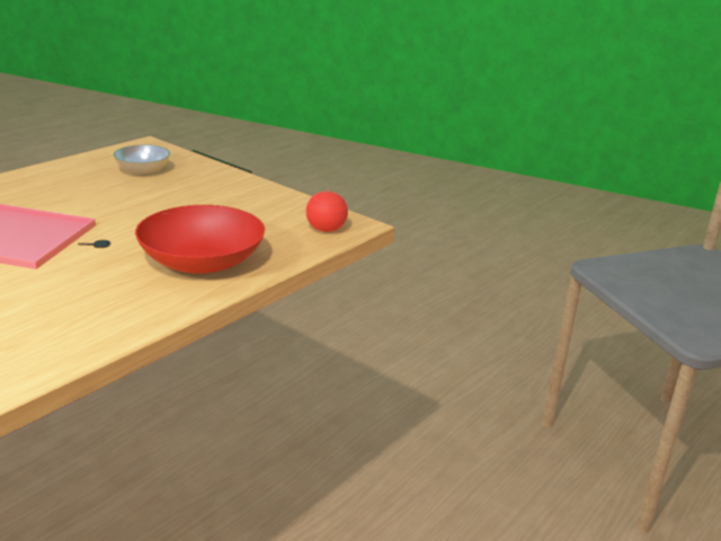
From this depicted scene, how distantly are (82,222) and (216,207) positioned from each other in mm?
216

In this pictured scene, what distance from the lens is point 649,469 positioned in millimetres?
1932

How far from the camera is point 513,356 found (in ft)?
7.691

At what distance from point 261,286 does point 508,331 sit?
1.498 metres

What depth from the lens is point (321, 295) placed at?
2605 mm

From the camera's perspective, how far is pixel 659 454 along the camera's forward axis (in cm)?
165.1

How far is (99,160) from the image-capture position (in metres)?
1.504

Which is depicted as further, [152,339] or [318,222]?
[318,222]

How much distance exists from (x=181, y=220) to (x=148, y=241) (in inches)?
3.08

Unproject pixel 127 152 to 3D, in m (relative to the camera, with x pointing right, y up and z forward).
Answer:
(-0.428, 0.217, 1.478)

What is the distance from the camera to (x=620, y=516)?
5.852ft

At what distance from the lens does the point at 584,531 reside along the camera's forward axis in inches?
68.42

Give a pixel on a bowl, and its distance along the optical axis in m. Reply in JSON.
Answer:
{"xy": [142, 156], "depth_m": 1.491}

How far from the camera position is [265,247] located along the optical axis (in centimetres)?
121.3

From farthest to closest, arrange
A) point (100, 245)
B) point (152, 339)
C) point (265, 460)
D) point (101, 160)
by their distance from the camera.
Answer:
point (265, 460) > point (101, 160) > point (100, 245) > point (152, 339)

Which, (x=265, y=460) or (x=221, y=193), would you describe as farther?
(x=265, y=460)

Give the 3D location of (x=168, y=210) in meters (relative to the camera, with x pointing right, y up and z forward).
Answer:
(-0.287, 0.090, 1.198)

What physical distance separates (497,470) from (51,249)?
118.7cm
